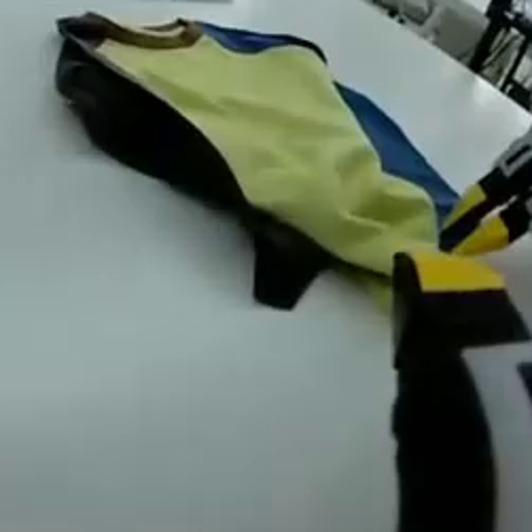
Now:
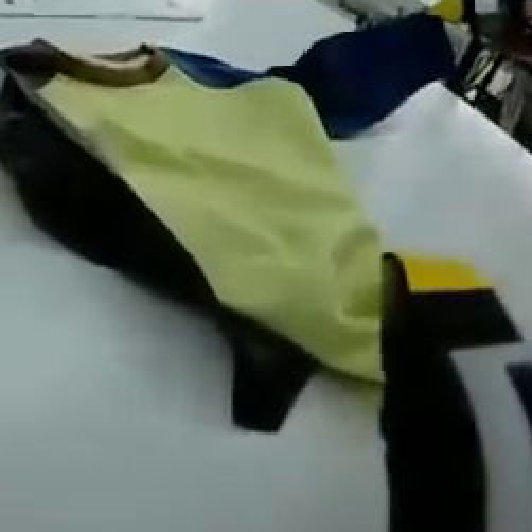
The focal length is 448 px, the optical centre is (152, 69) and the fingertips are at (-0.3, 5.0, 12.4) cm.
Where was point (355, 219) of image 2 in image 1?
[356, 143]
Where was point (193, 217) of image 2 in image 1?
[227, 140]
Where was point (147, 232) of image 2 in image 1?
[188, 146]
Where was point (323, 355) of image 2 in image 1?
[331, 246]
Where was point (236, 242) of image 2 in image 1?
[260, 158]
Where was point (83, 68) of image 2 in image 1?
[129, 35]
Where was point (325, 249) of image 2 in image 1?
[331, 164]
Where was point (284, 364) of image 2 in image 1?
[298, 251]
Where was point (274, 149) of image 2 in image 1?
[291, 96]
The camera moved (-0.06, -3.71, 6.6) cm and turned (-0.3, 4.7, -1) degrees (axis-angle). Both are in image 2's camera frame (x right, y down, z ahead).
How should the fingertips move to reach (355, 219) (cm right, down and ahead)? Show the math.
In image 1: (356, 143)
Lens distortion: too large to triangulate
Depth by eye ≈ 24.7 cm
Right of the camera ≈ 12.6 cm
Down from the camera ≈ 9.3 cm
Offset = (right, down, depth) - fingertips = (12.6, 9.3, 24.7) - (-0.3, 5.0, 12.4) = (12.9, 4.3, 12.3) cm
Would closing now pinch that exact spot? no
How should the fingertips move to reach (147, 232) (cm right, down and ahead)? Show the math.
In image 1: (188, 146)
Lens distortion: too large to triangulate
Depth by eye ≈ 22.9 cm
Right of the camera ≈ -0.3 cm
Down from the camera ≈ 8.7 cm
Offset = (right, down, depth) - fingertips = (-0.3, 8.7, 22.9) - (-0.3, 5.0, 12.4) = (0.0, 3.7, 10.5) cm
Would closing now pinch that exact spot? no
